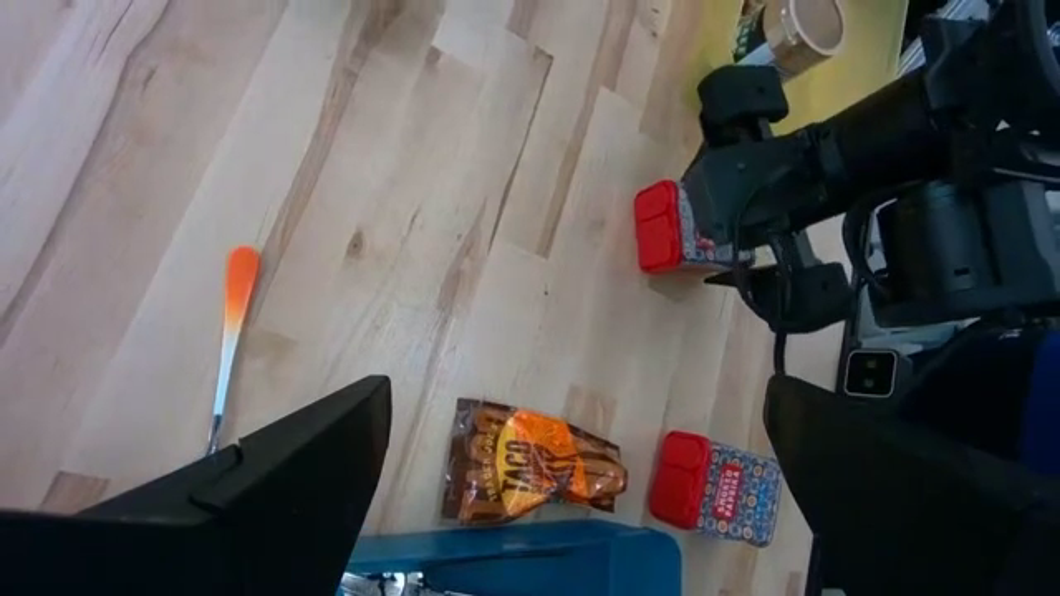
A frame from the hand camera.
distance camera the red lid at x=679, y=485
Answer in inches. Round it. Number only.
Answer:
15
